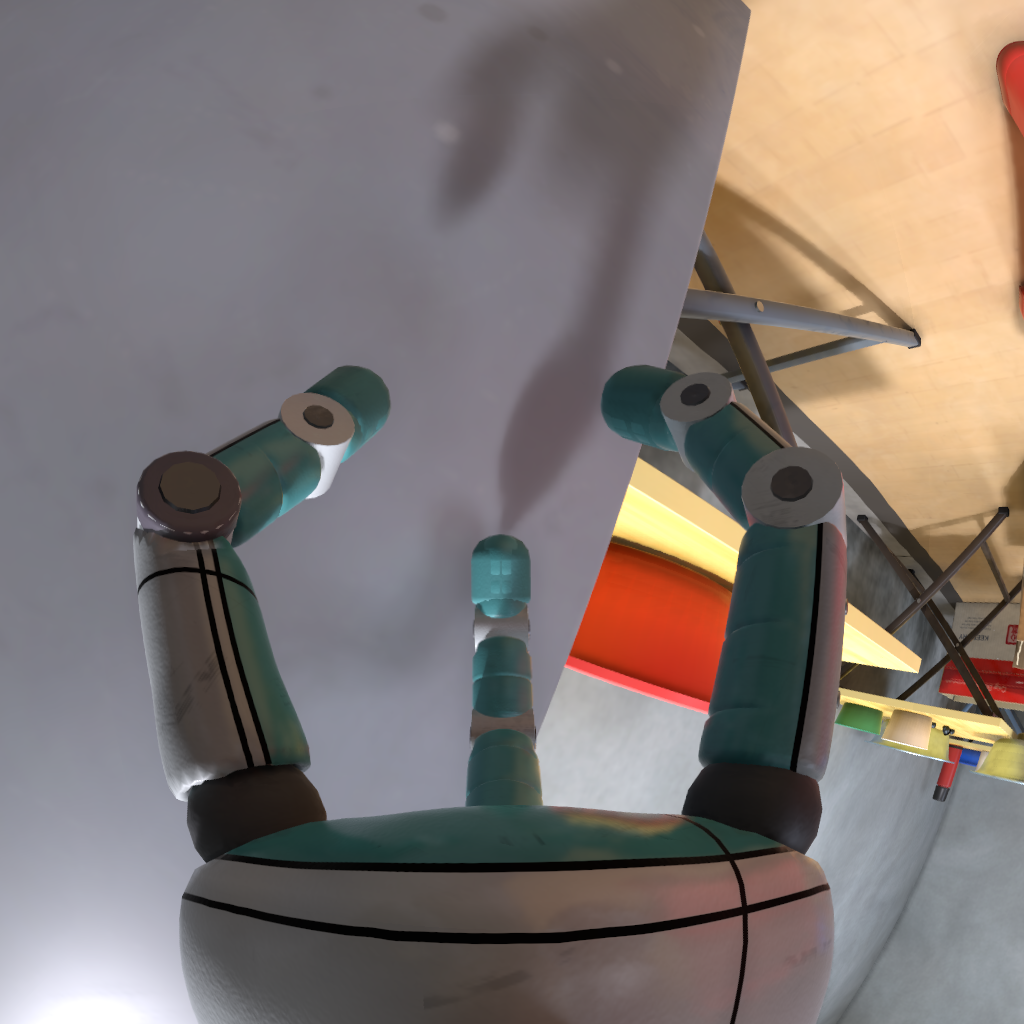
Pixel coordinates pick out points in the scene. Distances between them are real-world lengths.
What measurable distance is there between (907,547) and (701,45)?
1560 mm

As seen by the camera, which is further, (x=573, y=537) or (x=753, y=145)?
(x=753, y=145)

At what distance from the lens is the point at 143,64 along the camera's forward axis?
9.2 centimetres

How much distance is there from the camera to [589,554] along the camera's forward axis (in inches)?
6.84

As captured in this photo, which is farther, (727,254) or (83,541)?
(727,254)

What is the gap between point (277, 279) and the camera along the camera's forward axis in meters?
0.122

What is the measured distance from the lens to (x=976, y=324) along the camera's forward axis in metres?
0.522

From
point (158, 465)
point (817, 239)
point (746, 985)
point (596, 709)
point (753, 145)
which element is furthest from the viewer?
point (596, 709)

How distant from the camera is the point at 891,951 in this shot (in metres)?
1.713

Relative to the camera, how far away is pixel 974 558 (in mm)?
1136

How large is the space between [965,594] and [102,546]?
215.5 cm

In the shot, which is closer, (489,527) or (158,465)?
(158,465)

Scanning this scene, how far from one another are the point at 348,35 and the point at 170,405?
5.58 inches

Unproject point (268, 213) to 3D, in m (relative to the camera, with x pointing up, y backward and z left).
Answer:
(0.082, -0.119, 0.067)

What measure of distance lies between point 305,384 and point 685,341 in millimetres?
917

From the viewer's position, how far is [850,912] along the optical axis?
57.71 inches

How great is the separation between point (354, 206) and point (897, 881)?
317.8 centimetres

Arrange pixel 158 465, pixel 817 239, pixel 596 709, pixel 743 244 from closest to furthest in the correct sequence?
1. pixel 158 465
2. pixel 817 239
3. pixel 743 244
4. pixel 596 709

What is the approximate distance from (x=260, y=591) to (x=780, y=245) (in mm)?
753

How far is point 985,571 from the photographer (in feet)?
3.831

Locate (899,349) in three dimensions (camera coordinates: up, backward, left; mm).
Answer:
(258, -660, -614)

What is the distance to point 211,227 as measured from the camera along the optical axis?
11.2cm

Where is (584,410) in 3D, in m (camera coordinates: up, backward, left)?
(0.034, -0.173, -0.024)
